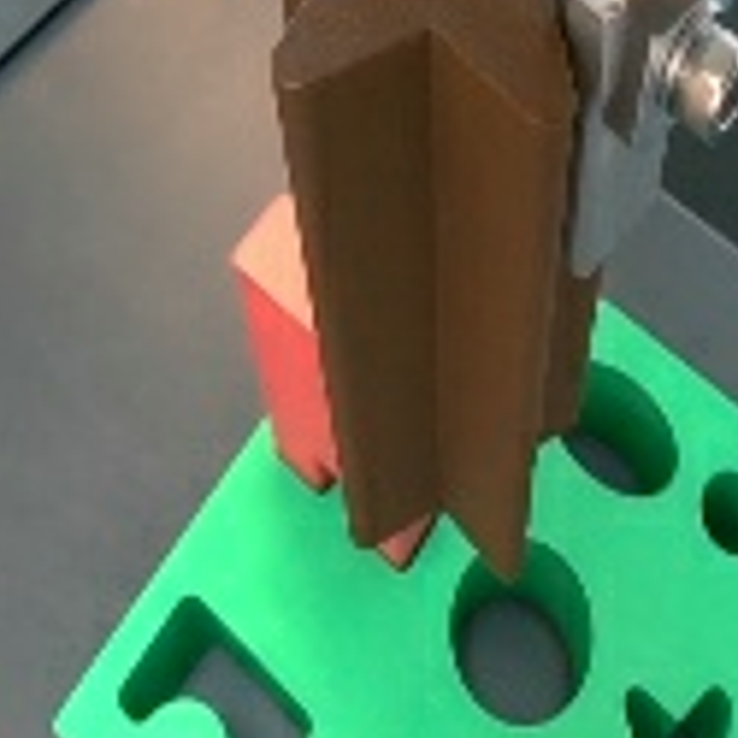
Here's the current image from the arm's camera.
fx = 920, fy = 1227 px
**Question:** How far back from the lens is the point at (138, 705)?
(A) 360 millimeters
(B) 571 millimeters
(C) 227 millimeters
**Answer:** A

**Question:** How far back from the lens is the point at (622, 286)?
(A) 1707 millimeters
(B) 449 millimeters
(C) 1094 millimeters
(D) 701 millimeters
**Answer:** B

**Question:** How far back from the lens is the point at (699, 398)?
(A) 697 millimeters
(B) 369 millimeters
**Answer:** B

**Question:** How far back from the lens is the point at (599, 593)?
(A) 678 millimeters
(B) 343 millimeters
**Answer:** B

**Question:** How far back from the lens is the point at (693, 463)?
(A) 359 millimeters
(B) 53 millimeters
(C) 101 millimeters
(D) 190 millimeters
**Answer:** A

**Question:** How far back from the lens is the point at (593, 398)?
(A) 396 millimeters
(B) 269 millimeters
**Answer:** A

